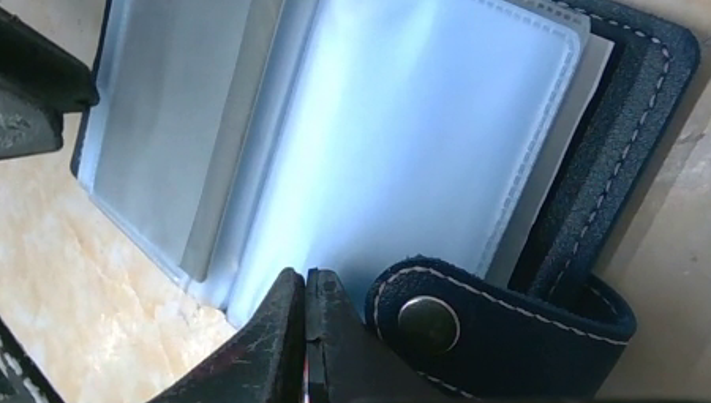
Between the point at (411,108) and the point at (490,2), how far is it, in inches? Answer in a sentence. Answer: The real-world distance between the point at (490,2) and the point at (411,108) is approximately 1.0 inches.
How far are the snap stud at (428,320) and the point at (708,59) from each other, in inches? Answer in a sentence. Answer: Measured in 3D, the distance from the snap stud at (428,320) to the point at (708,59) is 2.5 inches.
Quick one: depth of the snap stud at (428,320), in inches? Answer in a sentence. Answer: The camera depth at the snap stud at (428,320) is 4.9 inches.
